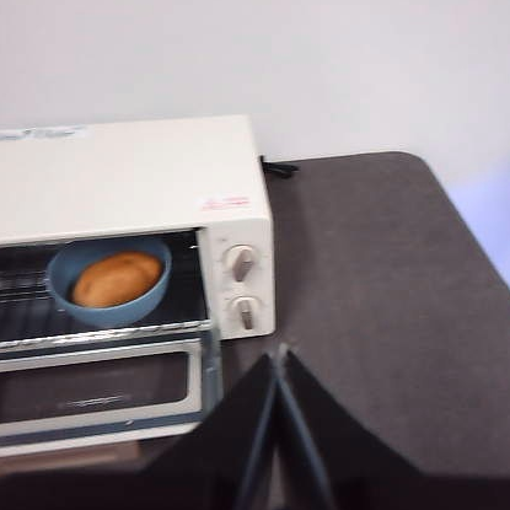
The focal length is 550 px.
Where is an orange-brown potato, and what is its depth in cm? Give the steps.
Position in the image: (114, 279)
Edges: (70, 296), (160, 263)
Apparent size = √((160 - 70)² + (296 - 263)²) = 96 px
Physical size ≈ 10.0 cm
Depth = focal length × physical size / apparent size = 550 × 10.0 / 96 = 57.3 cm
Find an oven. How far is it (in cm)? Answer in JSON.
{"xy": [89, 164], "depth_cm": 59.1}
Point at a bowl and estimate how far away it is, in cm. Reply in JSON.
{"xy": [151, 301], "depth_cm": 58.7}
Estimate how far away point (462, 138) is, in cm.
101.5
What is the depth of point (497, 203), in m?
1.15
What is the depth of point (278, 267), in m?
0.77
